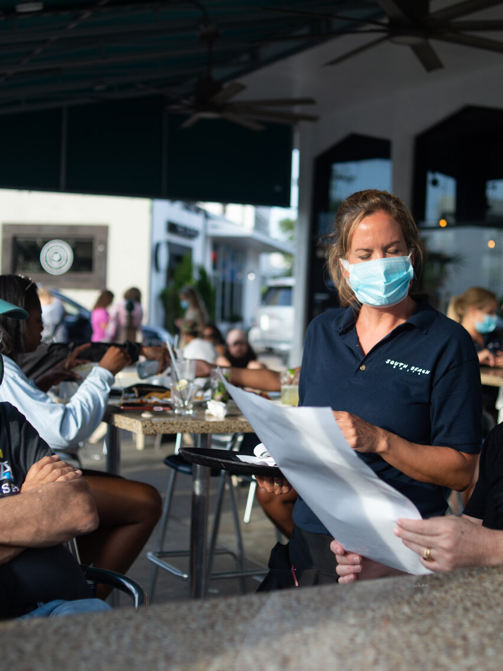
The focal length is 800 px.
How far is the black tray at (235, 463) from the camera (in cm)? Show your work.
Edges: (180, 454), (279, 469)
Physical span ≈ 24.9 cm
Apparent span = √((279 - 180)² + (469 - 454)²) = 100 px
Distance from the camera = focal length × physical span / apparent span = 800 × 24.9 / 100 = 199.2 cm
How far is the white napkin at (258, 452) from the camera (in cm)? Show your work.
Edges: (235, 454), (270, 454)
Physical span ≈ 9.0 cm
Apparent span = 270 - 235 = 35 px
Distance from the camera = focal length × physical span / apparent span = 800 × 9.0 / 35 = 205.7 cm
